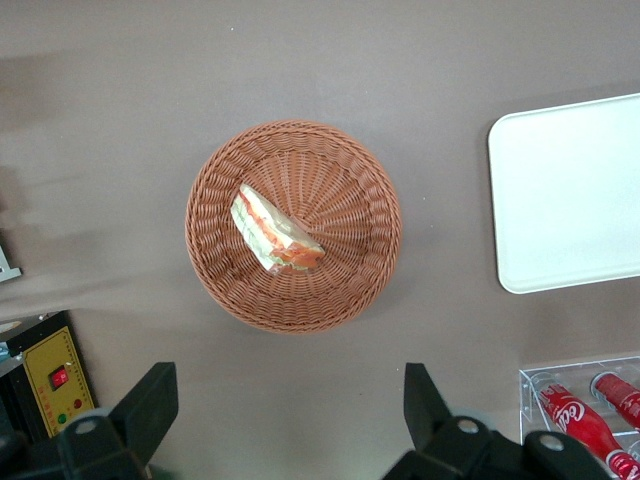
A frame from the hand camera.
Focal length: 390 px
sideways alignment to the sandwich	left by 1.7in
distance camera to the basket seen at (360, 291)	21.6in
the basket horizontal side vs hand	right
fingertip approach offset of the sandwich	12.2in
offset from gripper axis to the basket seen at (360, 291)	right by 2.7in, down by 3.0in
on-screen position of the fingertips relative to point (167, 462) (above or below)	above
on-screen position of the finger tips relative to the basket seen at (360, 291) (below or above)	below
